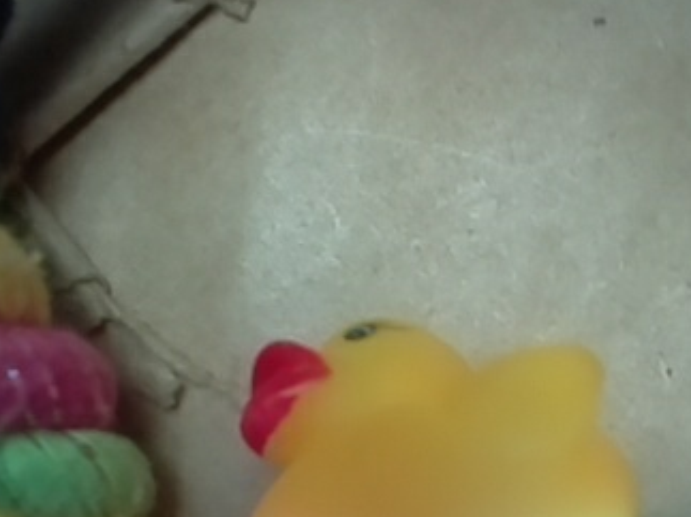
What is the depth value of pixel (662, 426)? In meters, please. It's roughly 0.065 meters from the lens.
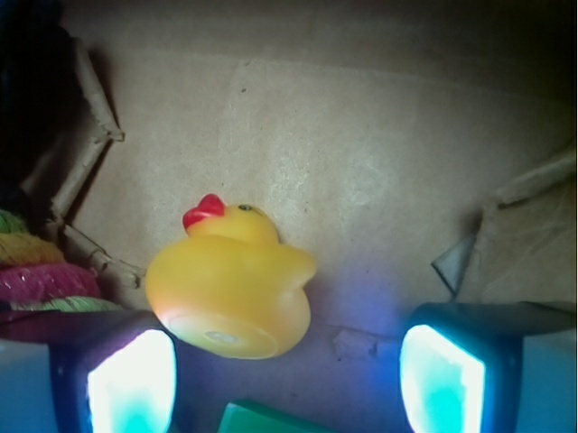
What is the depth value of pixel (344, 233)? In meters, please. It's roughly 0.061 meters from the lens.
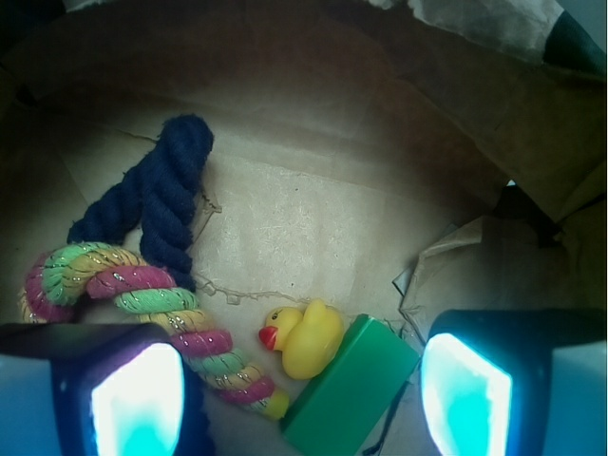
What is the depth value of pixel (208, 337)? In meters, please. It's roughly 0.105 meters from the lens.
